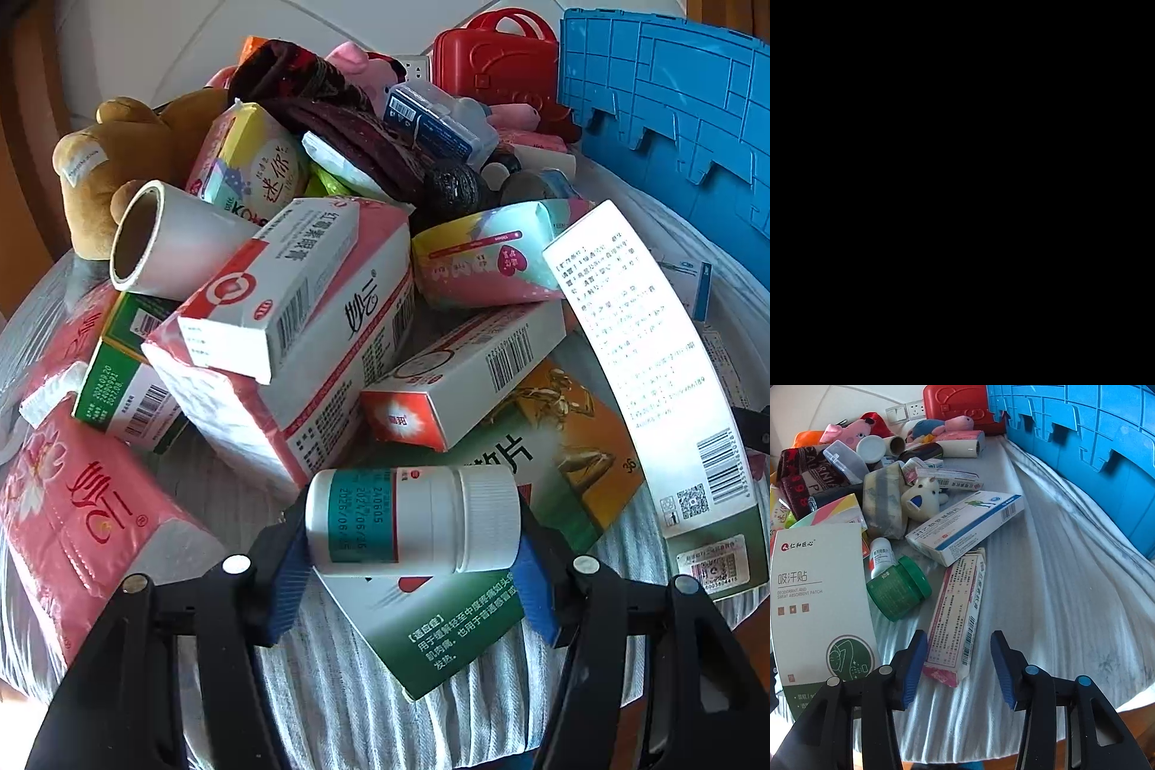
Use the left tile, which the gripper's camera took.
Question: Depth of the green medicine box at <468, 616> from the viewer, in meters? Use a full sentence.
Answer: From where the picture was taken, the green medicine box at <468, 616> is about 0.096 meters away.

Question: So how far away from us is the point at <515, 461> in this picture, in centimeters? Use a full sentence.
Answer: The point at <515, 461> has a depth from the camera of 13.0 centimeters.

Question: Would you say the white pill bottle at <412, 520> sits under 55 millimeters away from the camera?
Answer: No.

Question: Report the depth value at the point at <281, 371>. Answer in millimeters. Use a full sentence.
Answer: Measured from the camera, the point at <281, 371> is 96 millimeters away.

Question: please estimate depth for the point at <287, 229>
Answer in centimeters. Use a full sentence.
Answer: The point at <287, 229> lies at roughly 10.5 centimeters from the camera.

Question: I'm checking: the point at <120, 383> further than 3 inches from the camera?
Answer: Yes.

